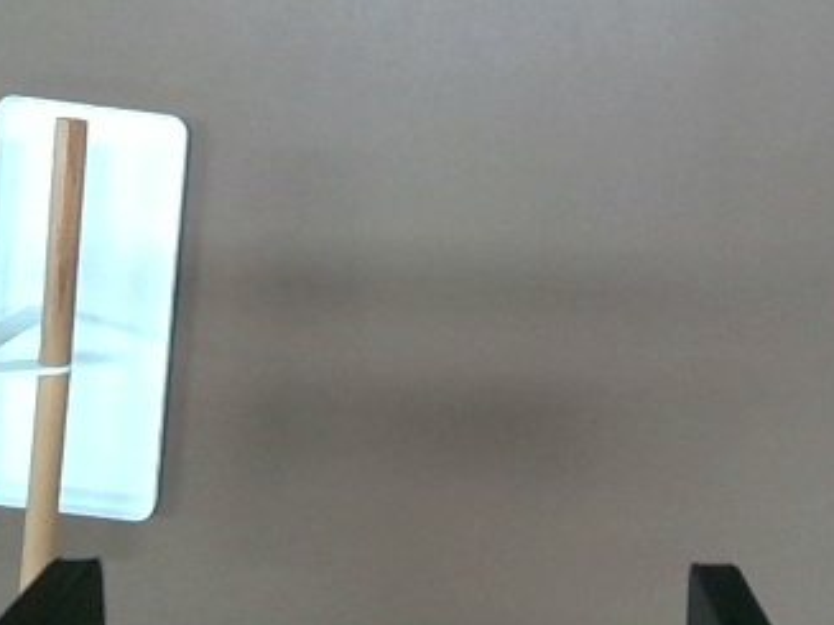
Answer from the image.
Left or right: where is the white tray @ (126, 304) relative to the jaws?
left

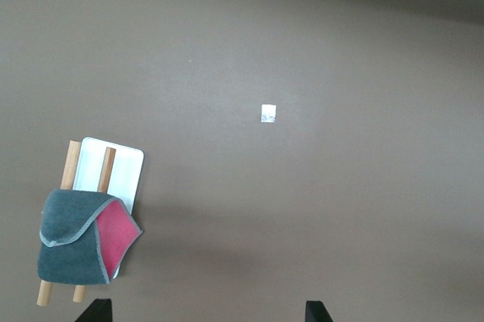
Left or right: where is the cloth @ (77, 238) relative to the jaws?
left

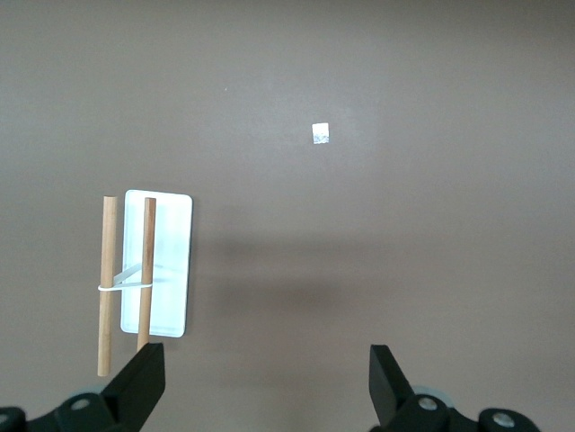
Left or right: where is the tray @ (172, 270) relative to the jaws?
left

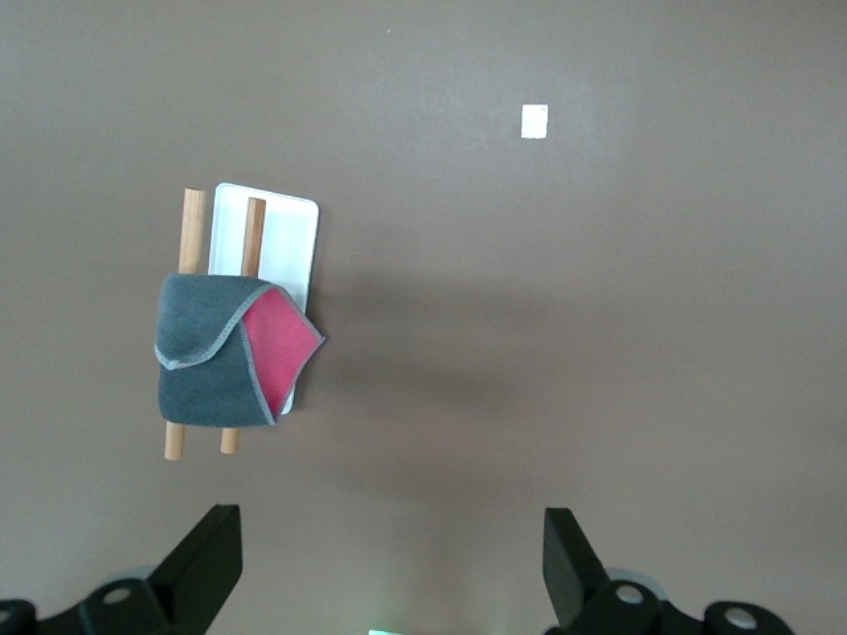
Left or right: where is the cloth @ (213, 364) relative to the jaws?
left

